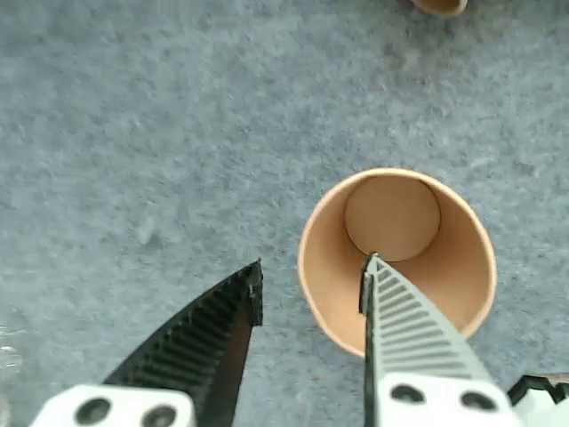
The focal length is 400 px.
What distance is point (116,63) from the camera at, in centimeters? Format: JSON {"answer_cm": 24.7}
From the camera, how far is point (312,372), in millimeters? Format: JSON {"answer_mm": 262}
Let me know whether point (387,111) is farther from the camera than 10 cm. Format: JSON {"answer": true}
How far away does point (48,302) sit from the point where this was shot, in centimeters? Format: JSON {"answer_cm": 30.1}
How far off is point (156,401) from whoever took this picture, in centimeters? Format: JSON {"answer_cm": 7.3}
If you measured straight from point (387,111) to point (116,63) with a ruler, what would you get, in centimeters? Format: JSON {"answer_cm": 16.5}
